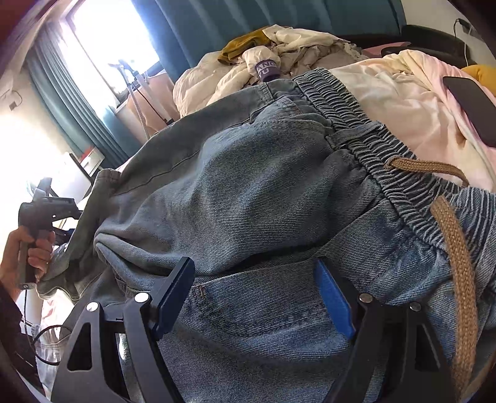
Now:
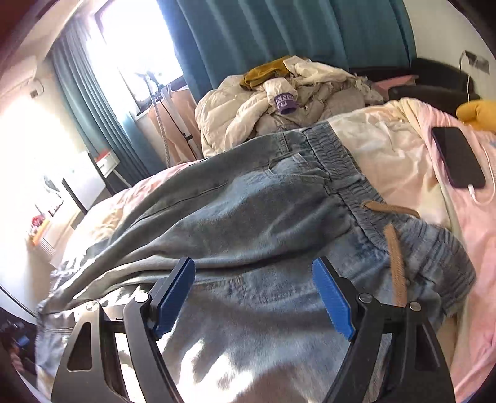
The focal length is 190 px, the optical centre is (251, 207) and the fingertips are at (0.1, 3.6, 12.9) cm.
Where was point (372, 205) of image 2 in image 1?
[402, 162]
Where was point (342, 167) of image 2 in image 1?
[347, 113]
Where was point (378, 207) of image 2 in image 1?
[411, 165]
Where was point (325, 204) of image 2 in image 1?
[330, 164]
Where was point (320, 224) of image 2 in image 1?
[327, 197]
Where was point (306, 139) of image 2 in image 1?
[296, 85]
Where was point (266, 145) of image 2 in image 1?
[245, 97]
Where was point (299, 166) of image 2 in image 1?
[285, 110]
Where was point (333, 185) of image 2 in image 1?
[338, 136]
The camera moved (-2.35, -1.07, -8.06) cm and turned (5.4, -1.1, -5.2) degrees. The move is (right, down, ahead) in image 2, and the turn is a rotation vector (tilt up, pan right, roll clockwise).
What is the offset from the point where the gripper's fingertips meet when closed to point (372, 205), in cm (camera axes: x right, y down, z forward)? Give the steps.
Match in image 1: (402, 162)
Lens distortion: too large to triangulate
Depth by eye: about 18.5 cm
Right of the camera: about 13.8 cm
Down from the camera: about -0.3 cm
Offset = (right, down, depth) - fingertips = (13.8, -0.3, 18.5) - (0.1, 3.6, 12.9) = (13.7, -3.9, 5.6) cm
Between the fingers? no
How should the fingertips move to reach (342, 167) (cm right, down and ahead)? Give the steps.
Match in image 1: (347, 113)
Lens distortion: too large to triangulate
Depth by eye: about 23.5 cm
Right of the camera: about 12.4 cm
Down from the camera: about -5.5 cm
Offset = (right, down, depth) - fingertips = (12.4, -5.5, 23.5) - (0.1, 3.6, 12.9) = (12.3, -9.1, 10.6) cm
Between the fingers? no
